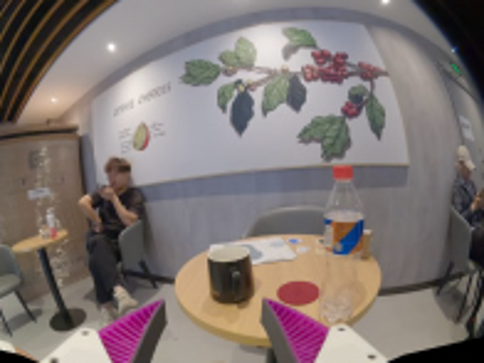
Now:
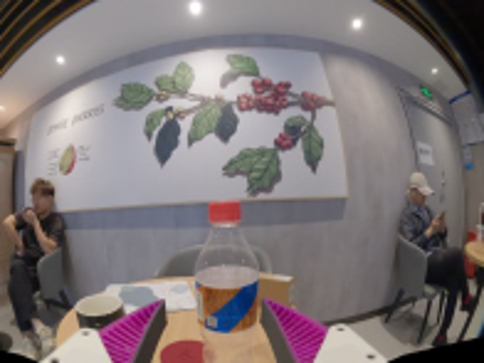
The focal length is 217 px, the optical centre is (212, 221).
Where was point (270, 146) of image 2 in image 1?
[338, 114]
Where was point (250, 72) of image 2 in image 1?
[308, 45]
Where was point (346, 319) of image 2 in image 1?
[406, 287]
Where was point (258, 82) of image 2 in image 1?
[317, 54]
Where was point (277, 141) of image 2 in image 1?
[344, 110]
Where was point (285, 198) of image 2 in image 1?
[355, 164]
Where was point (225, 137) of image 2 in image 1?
[297, 106]
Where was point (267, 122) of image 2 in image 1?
[333, 91]
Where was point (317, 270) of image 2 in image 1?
[384, 234]
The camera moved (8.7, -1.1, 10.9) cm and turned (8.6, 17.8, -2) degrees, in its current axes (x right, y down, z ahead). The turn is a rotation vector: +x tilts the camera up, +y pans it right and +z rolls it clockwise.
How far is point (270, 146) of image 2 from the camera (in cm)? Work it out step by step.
In image 1: (338, 114)
Lens distortion: too large to triangulate
Depth ≈ 131.1 cm
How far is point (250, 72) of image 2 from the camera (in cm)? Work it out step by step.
In image 1: (308, 45)
Lens distortion: too large to triangulate
Depth ≈ 126.8 cm
